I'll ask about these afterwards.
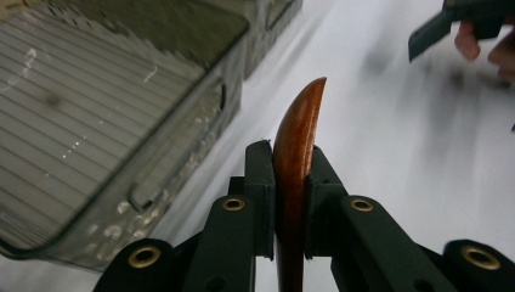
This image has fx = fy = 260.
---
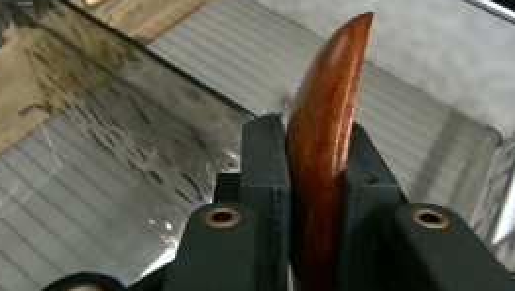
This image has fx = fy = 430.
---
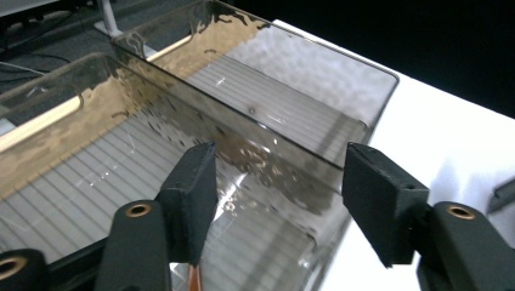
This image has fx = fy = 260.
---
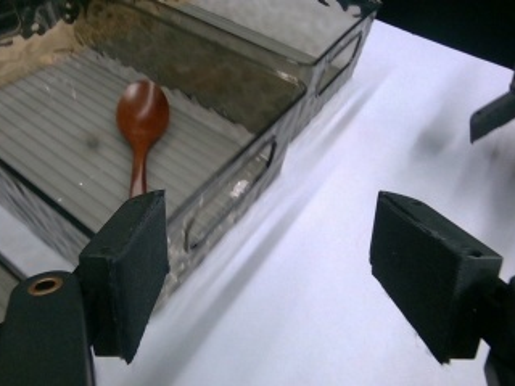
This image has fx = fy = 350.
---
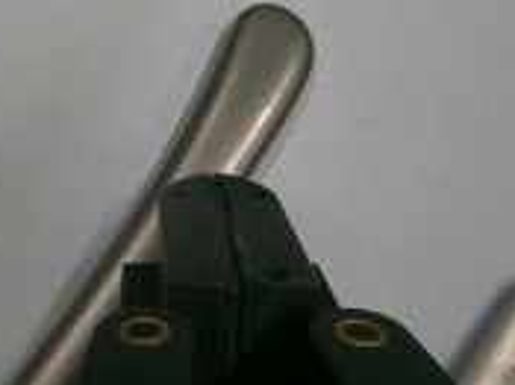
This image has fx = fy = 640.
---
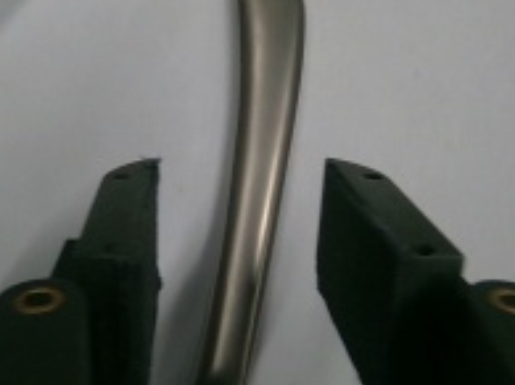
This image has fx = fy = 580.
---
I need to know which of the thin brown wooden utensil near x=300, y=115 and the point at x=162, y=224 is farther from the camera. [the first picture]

The point at x=162, y=224.

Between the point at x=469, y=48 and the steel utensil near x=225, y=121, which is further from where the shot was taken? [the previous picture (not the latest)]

The point at x=469, y=48.

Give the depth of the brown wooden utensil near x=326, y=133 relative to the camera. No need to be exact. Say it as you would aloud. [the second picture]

Eight centimetres.

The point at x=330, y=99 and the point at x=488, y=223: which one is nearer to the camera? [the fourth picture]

The point at x=488, y=223.

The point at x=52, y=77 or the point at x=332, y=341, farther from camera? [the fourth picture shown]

The point at x=52, y=77.

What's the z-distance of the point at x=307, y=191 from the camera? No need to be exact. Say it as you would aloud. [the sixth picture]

Fourteen centimetres.

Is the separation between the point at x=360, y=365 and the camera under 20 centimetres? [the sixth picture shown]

Yes.

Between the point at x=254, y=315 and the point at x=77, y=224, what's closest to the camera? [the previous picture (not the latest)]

The point at x=254, y=315.

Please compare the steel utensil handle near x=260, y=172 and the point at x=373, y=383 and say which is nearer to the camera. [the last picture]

The point at x=373, y=383.

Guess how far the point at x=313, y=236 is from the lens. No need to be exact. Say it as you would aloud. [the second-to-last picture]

Twelve centimetres.

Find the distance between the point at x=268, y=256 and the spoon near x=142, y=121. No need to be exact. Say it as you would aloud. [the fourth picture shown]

Fourteen centimetres.

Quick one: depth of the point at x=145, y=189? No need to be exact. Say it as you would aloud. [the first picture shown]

Thirteen centimetres.

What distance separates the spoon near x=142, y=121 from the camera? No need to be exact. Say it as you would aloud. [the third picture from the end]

Twenty-seven centimetres.

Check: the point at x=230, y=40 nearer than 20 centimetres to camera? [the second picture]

No.

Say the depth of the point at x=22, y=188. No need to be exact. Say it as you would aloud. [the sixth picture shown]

Thirteen centimetres.

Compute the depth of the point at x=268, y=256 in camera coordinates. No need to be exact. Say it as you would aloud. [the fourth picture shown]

Twenty-three centimetres.

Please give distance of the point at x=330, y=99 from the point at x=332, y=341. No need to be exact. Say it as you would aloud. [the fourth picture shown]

Twenty-three centimetres.

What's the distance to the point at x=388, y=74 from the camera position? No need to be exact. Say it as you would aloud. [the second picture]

Thirty centimetres.

